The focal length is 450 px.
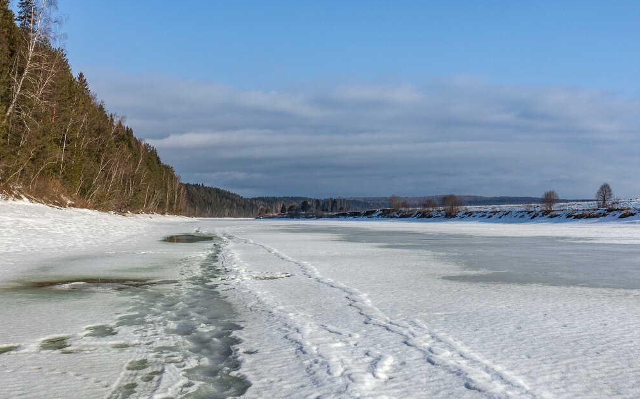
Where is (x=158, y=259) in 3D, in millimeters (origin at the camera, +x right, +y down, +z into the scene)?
(-4193, 1548, 11584)

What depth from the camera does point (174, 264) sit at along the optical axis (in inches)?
414

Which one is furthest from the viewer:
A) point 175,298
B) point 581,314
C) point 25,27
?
point 25,27

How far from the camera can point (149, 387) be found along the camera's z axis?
10.1ft

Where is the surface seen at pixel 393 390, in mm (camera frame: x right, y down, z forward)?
(492, 1281, 3043)

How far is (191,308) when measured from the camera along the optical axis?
18.8 feet

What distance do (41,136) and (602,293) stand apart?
33.3m

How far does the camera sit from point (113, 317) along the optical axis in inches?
204

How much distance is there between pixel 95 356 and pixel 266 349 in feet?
4.66

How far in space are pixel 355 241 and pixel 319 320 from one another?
15172 millimetres

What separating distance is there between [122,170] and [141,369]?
56.6 meters

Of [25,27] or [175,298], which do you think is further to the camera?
[25,27]

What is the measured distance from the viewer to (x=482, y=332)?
456cm

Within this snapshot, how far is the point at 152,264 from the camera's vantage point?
10340 millimetres

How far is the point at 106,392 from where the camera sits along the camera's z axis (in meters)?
2.94

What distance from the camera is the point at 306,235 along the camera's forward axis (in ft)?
85.1

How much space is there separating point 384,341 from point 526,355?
47.2 inches

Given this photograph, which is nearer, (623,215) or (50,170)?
(50,170)

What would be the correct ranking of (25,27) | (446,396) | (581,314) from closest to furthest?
1. (446,396)
2. (581,314)
3. (25,27)

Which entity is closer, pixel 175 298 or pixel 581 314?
pixel 581 314

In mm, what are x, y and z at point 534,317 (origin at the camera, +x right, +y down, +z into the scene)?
(2442, 1351, 5194)

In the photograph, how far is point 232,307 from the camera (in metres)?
5.86

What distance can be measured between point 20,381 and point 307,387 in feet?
6.57
